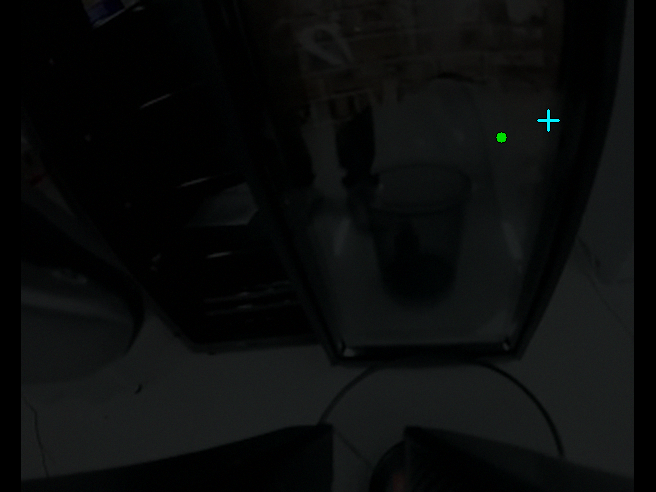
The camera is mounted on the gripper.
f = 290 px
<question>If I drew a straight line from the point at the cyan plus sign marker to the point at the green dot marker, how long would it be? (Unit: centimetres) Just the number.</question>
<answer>5.2</answer>
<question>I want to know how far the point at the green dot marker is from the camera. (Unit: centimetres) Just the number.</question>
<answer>27.8</answer>
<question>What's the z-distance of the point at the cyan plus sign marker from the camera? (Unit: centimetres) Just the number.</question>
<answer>24.6</answer>
